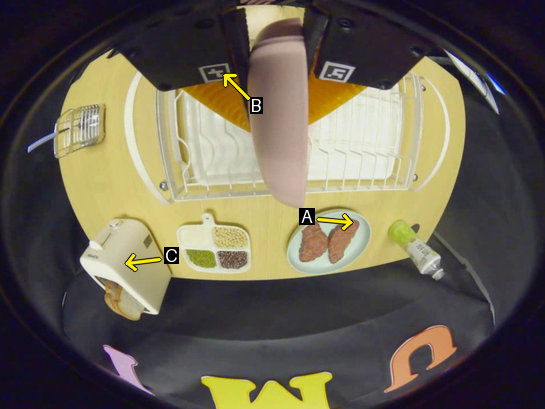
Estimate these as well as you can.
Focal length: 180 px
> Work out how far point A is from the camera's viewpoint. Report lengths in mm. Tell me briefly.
About 386 millimetres.
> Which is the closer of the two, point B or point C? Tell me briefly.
Point B is nearer.
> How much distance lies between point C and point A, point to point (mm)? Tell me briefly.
About 471 millimetres apart.
